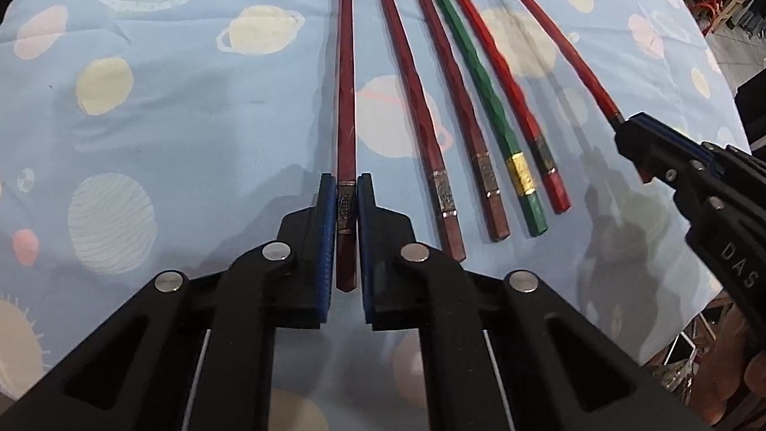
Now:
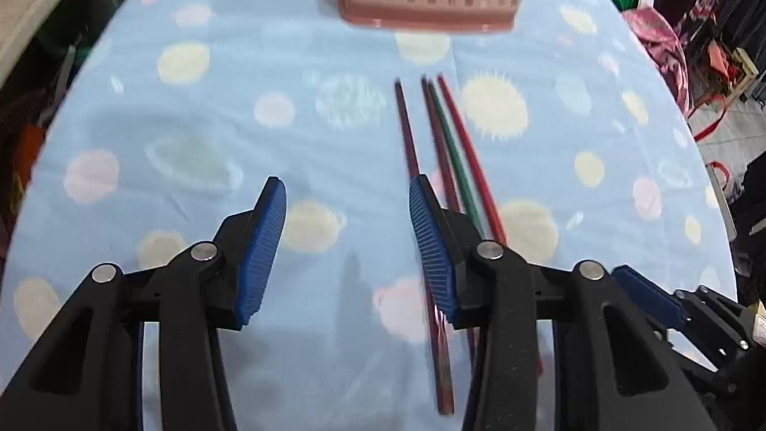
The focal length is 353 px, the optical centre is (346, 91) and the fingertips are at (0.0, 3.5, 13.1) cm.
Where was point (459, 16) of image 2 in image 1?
out of view
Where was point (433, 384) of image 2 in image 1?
[432, 219]
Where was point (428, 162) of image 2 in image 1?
out of view
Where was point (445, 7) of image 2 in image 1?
out of view
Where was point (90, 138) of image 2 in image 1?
[43, 0]
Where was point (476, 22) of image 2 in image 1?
out of view
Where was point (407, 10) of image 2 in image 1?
out of view
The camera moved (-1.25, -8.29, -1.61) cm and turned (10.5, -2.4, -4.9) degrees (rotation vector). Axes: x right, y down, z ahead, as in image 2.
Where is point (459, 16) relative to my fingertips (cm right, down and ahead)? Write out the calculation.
Match in image 1: out of view, so can't triangulate
Estimated depth ≈ 31.6 cm
Right of the camera ≈ 10.7 cm
Down from the camera ≈ -7.0 cm
Offset = (right, down, depth) - fingertips = (10.7, -7.0, 31.6) - (0.0, 3.5, 13.1) = (10.7, -10.5, 18.5) cm
Between the fingers? no
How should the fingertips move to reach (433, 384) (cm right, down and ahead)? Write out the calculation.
Match in image 1: (432, 219)
Lens distortion: too large to triangulate
Estimated depth ≈ 14.0 cm
Right of the camera ≈ 4.8 cm
Down from the camera ≈ 16.3 cm
Offset = (right, down, depth) - fingertips = (4.8, 16.3, 14.0) - (0.0, 3.5, 13.1) = (4.8, 12.8, 0.9) cm
Between the fingers? no
